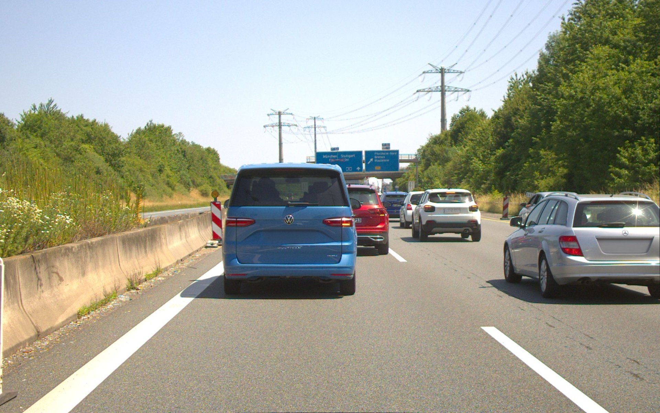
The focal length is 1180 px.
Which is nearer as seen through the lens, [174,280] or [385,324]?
[385,324]

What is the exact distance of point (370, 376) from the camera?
9542mm

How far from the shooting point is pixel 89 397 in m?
8.60

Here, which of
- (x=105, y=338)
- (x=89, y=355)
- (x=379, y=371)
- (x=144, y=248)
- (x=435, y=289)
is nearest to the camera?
(x=379, y=371)

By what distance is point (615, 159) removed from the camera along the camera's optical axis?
61063 millimetres

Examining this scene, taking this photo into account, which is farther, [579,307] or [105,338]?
[579,307]

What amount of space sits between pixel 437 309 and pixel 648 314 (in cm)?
259

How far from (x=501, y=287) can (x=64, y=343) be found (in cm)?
867

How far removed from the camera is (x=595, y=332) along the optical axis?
41.5ft

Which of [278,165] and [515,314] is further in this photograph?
[278,165]

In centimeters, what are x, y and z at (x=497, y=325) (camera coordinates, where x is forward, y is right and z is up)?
(1327, 191, -138)

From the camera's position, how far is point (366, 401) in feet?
27.8

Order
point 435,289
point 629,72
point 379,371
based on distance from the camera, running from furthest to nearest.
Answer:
1. point 629,72
2. point 435,289
3. point 379,371

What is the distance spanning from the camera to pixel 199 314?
1430 cm

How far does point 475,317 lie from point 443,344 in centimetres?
258

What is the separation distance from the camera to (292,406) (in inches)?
324

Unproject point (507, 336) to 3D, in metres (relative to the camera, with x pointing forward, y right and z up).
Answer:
(12.18, 1.86, -1.38)

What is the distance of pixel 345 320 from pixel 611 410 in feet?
18.9

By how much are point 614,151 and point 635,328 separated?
1959 inches

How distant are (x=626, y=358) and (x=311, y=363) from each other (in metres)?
2.83

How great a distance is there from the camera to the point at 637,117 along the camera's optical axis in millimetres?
60318

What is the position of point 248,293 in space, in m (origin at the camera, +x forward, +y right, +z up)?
(16.21, -1.09, -1.25)

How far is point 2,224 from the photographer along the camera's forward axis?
1217 centimetres
